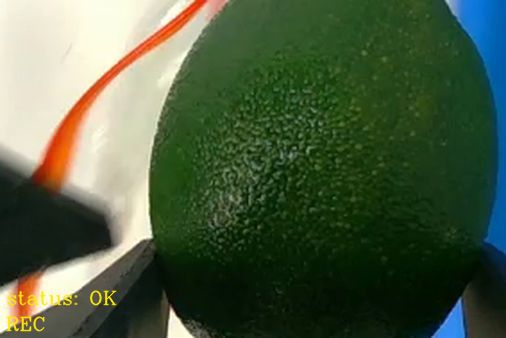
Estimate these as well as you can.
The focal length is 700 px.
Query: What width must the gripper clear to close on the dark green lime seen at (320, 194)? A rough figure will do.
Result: I'd put it at 72 mm.
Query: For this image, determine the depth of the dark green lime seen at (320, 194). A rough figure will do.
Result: Its depth is about 107 mm.
